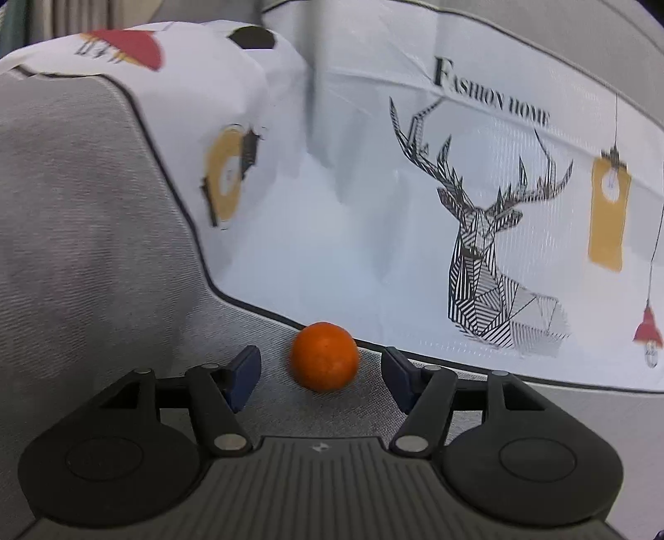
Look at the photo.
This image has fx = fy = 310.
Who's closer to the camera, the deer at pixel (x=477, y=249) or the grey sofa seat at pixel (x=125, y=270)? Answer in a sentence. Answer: In the depth comparison of the deer at pixel (x=477, y=249) and the grey sofa seat at pixel (x=125, y=270), the closer one is the grey sofa seat.
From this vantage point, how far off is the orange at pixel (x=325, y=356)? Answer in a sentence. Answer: The depth of the orange at pixel (x=325, y=356) is 0.154 m.
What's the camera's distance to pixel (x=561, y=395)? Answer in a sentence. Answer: Pixel (x=561, y=395) appears at a camera distance of 0.166 m.
